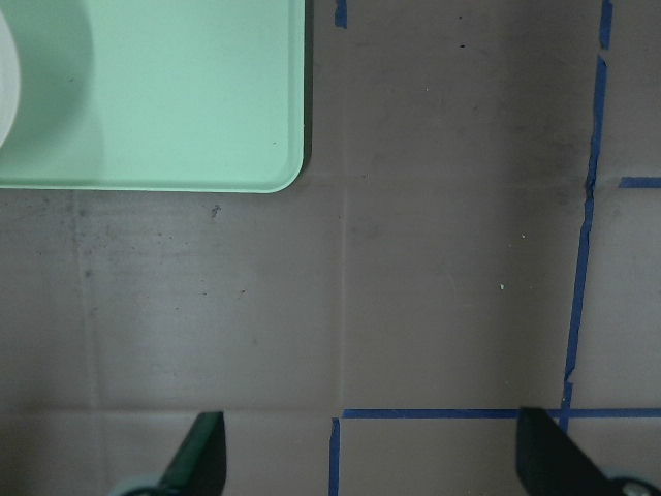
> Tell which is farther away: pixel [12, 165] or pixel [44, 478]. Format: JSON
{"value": "pixel [44, 478]"}
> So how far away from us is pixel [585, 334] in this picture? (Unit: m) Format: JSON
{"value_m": 0.484}
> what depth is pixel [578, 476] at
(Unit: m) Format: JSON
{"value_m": 0.110}
